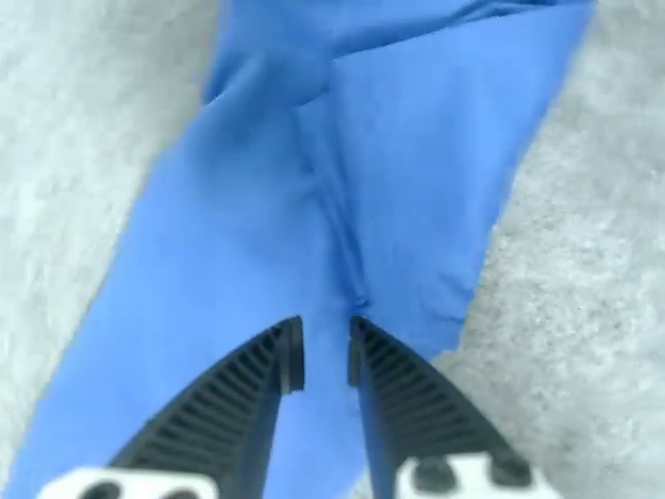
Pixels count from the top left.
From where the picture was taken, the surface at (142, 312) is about 22.0 cm away.
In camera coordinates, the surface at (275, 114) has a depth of 18.8 cm.
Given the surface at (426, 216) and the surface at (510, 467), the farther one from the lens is the surface at (426, 216).
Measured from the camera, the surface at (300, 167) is 19.5 cm away.
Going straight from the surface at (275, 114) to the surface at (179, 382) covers 13.4 cm.
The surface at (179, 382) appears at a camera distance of 22.6 cm.
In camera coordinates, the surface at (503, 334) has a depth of 20.3 cm.
